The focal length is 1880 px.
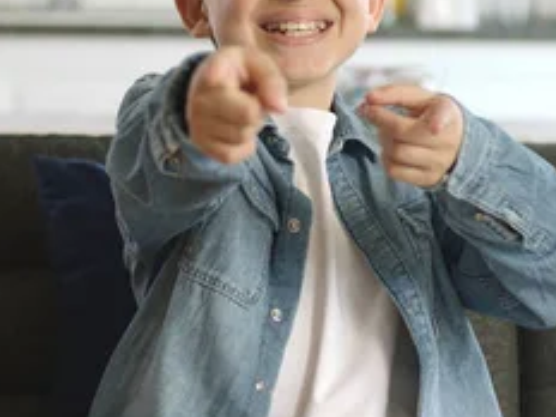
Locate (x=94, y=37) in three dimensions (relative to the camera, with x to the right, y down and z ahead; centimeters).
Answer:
(-44, -41, 454)

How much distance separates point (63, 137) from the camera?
215cm

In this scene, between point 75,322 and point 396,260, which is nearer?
point 396,260

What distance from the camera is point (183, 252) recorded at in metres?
1.67

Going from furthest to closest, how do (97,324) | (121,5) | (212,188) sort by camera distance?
1. (121,5)
2. (97,324)
3. (212,188)

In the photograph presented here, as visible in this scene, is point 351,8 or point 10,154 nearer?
point 351,8

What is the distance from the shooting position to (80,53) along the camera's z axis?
4543mm

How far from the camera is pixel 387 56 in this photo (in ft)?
15.2

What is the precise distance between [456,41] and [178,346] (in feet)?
10.1

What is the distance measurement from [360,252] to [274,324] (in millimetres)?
107

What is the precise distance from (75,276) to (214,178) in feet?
1.70

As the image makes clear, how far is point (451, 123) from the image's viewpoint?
1.49m

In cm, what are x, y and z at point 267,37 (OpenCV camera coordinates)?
(-1, -15, 162)

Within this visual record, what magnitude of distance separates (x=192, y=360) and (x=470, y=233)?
10.6 inches

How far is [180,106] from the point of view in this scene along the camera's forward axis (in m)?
1.46

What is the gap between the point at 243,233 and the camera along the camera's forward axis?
1.66 meters

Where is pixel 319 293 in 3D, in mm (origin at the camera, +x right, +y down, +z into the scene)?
(37, 76, 1679)

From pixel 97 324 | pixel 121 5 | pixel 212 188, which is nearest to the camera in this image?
pixel 212 188

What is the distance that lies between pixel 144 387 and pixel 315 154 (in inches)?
10.3

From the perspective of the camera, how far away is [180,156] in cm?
148

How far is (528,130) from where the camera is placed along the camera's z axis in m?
2.40

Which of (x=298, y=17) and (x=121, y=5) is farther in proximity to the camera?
(x=121, y=5)

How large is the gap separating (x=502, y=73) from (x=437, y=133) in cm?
323
